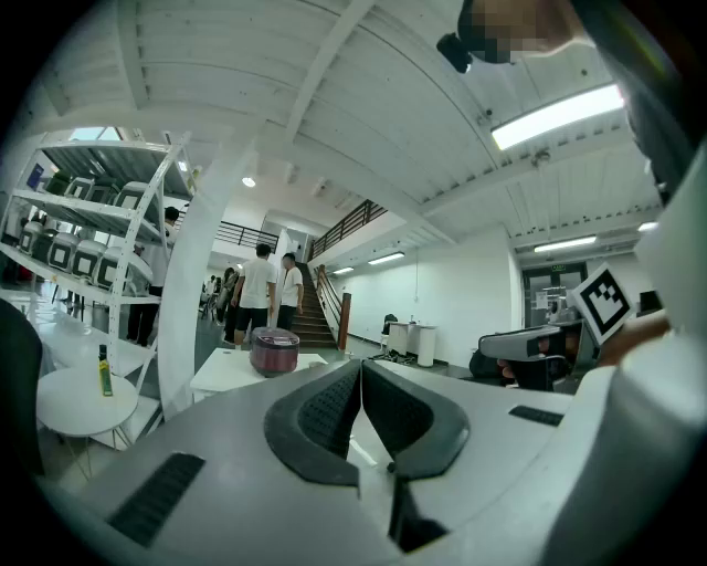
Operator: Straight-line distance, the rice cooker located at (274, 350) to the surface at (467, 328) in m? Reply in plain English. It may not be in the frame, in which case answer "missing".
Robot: They're about 3.04 m apart.
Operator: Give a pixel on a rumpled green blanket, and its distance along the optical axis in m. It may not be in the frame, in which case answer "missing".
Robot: missing
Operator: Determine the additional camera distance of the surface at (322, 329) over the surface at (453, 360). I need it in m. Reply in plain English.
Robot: 1.24 m farther.
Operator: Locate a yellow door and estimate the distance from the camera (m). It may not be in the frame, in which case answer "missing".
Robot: missing
